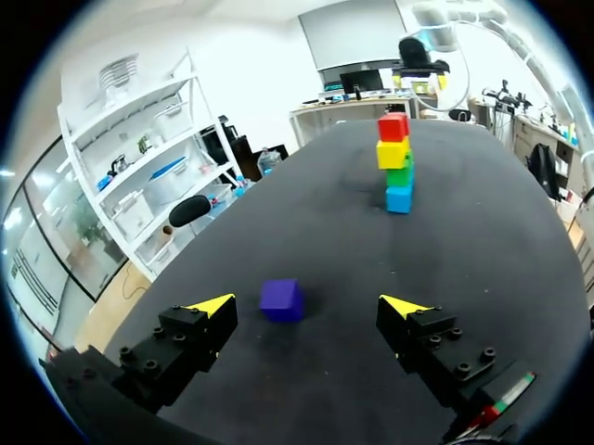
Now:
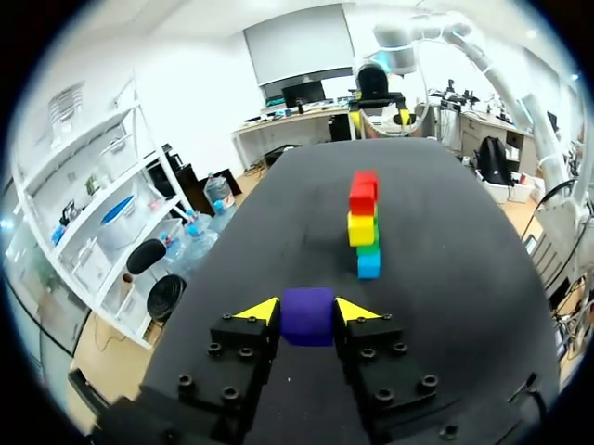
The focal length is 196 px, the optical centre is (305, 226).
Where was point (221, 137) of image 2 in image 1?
[279, 114]
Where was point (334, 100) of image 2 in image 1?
[392, 90]
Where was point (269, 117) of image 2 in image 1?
[327, 100]
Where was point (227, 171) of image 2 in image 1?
[282, 146]
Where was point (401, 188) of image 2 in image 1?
[443, 154]
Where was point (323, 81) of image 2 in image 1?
[381, 70]
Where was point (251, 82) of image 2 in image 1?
[308, 65]
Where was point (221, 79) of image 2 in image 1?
[279, 60]
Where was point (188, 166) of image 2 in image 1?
[243, 137]
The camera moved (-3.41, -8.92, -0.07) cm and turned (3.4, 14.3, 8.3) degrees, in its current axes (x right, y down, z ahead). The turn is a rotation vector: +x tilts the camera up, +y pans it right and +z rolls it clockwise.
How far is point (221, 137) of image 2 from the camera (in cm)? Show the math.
In image 1: (279, 114)
Lens distortion: too large to triangulate
Estimated depth ≈ 241.5 cm
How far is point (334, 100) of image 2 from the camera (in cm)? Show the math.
In image 1: (392, 90)
Lens distortion: too large to triangulate
Estimated depth ≈ 242.6 cm
